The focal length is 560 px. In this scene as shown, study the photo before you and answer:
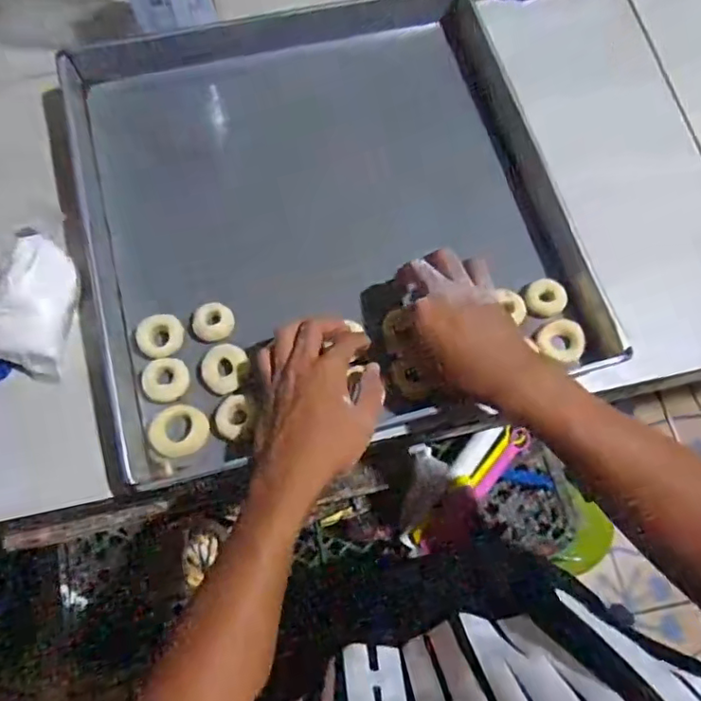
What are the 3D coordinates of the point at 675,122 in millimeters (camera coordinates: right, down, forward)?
(360, -252, 618)

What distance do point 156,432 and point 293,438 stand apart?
5.97 inches

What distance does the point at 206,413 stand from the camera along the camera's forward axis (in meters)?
0.530

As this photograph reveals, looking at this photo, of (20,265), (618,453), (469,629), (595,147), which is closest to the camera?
(469,629)

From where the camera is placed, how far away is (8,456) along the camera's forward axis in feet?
1.744

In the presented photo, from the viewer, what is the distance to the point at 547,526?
65.7 centimetres

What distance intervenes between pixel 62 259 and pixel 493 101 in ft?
1.599

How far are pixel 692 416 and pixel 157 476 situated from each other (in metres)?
1.475

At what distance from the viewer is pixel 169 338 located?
0.539 meters

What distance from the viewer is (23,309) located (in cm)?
51.6

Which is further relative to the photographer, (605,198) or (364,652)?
(605,198)

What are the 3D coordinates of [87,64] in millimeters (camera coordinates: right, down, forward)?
(-283, -307, 600)

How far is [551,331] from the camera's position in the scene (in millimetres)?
554

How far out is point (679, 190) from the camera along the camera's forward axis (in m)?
0.620

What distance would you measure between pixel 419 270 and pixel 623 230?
327 millimetres

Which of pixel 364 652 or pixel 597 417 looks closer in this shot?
pixel 364 652

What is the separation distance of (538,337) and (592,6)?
1.474 feet

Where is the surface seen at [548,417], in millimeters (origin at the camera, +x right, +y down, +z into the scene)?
(153, 52, 431)

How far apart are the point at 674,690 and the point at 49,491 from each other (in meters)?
0.513

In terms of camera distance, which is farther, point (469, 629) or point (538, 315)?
point (538, 315)

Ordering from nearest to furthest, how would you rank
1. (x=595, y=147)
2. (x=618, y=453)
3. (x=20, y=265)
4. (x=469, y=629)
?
(x=469, y=629) → (x=618, y=453) → (x=20, y=265) → (x=595, y=147)

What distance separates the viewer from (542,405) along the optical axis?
43.0cm

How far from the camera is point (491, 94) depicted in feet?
2.065
